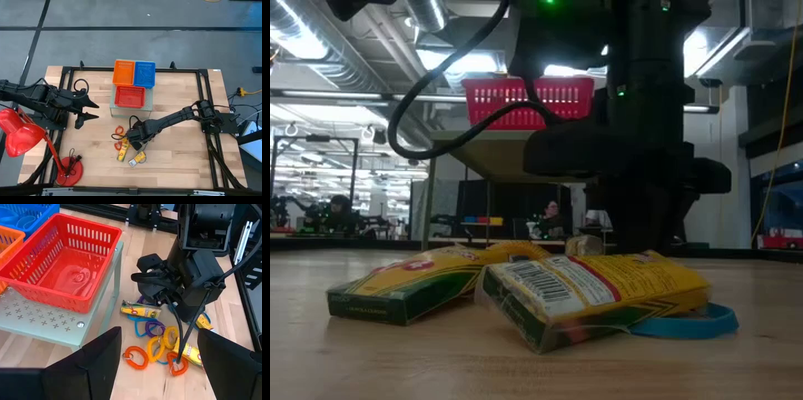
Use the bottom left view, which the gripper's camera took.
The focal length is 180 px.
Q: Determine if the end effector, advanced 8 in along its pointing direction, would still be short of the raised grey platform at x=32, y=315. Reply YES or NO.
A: NO.
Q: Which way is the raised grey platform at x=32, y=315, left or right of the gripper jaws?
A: Looks like left.
